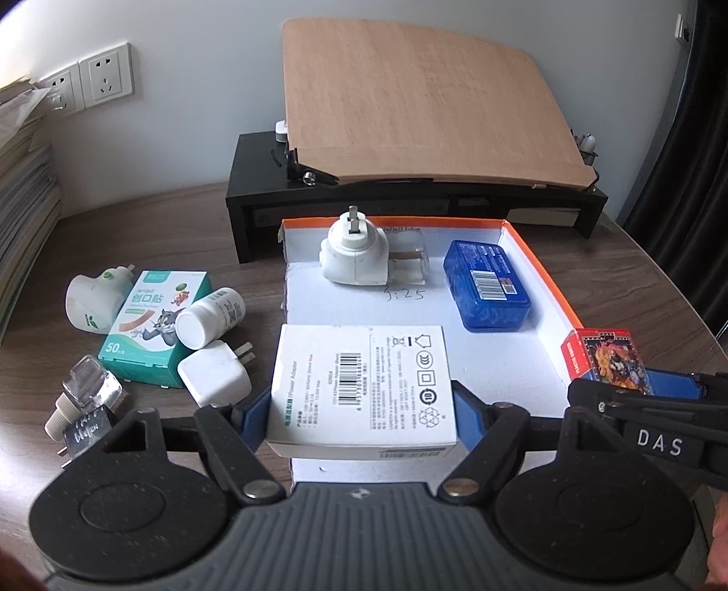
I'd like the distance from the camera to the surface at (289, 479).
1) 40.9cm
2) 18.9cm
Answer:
2
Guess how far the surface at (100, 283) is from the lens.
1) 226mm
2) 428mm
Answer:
1
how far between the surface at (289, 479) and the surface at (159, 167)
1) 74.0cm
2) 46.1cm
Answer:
2
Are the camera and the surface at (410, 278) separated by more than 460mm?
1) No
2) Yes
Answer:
1
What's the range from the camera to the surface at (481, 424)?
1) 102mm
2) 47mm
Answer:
1
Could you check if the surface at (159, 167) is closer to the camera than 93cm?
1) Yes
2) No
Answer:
1
